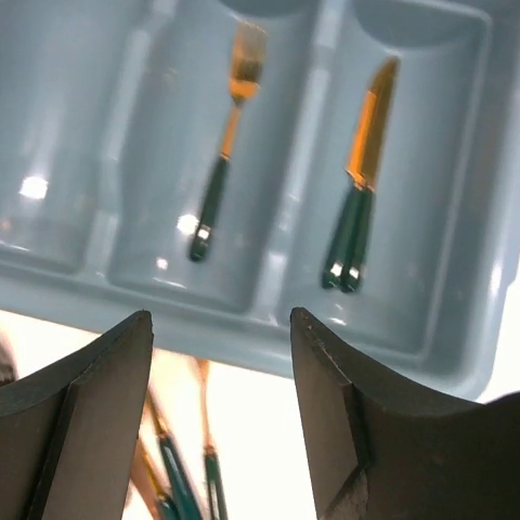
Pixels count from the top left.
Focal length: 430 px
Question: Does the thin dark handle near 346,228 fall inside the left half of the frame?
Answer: No

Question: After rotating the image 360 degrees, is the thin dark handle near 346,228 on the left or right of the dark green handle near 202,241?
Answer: Right

